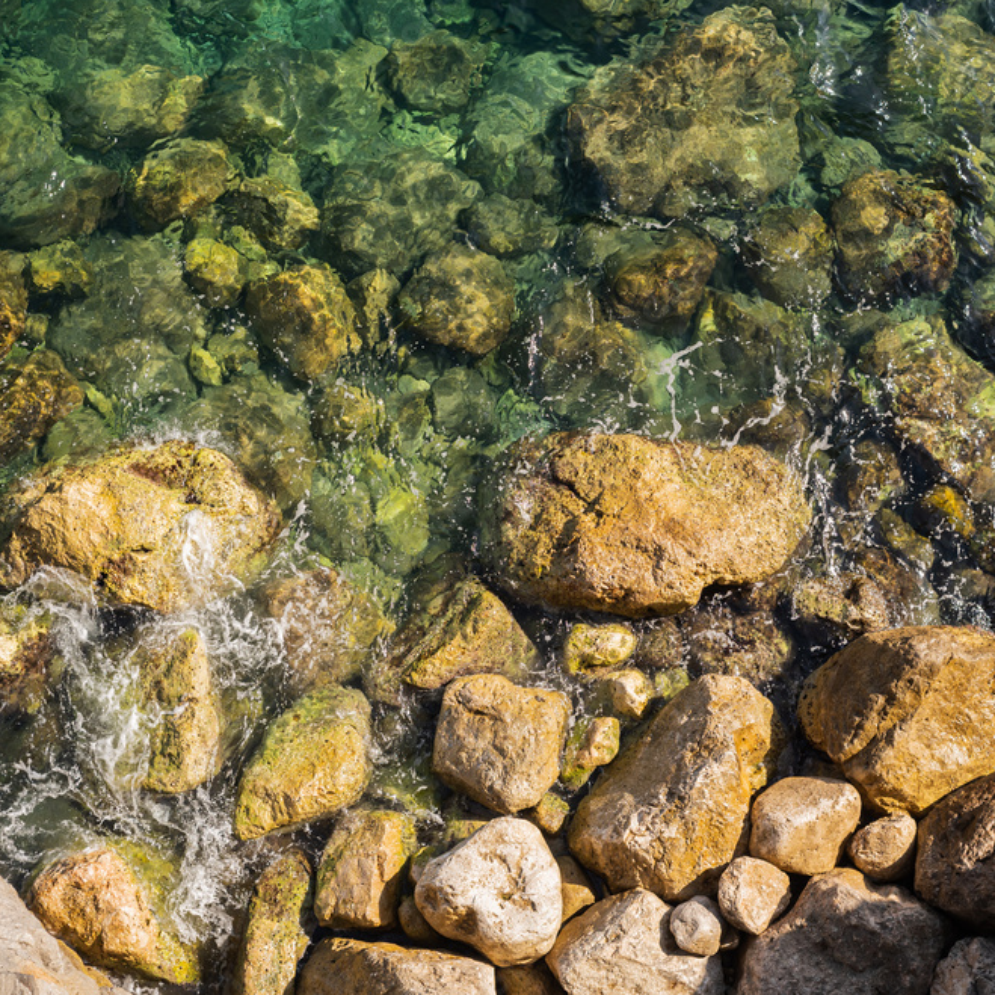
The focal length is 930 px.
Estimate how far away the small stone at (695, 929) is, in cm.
467.6
